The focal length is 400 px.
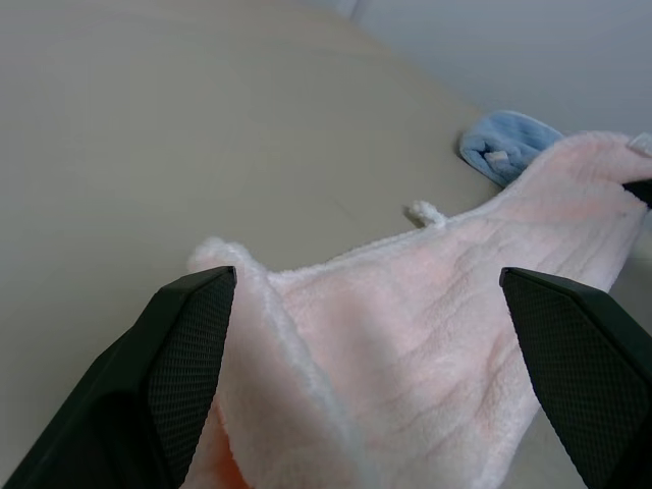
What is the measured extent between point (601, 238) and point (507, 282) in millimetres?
264

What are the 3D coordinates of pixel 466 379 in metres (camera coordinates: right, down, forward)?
(0.061, 0.058, 0.174)

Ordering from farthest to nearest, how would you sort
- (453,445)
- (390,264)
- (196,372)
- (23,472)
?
(390,264) > (453,445) > (196,372) > (23,472)

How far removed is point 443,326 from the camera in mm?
195

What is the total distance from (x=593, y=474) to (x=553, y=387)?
0.054ft

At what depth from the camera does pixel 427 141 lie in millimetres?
417

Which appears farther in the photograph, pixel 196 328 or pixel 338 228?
pixel 338 228

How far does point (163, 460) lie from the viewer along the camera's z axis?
6.3 centimetres

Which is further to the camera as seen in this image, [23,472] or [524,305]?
[524,305]

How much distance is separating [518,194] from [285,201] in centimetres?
20.7

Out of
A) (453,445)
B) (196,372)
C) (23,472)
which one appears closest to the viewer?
(23,472)

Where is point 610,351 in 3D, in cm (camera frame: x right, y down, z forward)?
(4.6, 1.7, 6.5)

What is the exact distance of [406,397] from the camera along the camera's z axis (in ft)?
0.51

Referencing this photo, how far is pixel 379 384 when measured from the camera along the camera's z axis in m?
0.16

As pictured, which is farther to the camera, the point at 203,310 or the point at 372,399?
the point at 372,399

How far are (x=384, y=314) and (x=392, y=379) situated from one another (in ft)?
0.11

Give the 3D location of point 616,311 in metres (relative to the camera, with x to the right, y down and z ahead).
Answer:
(0.053, 0.012, 0.073)

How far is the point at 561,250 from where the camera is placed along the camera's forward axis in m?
0.28

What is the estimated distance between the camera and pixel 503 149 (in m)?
0.40

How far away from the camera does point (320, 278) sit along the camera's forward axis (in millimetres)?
186

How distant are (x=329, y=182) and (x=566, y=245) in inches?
7.04

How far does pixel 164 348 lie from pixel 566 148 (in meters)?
0.39

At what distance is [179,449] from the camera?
0.223 feet
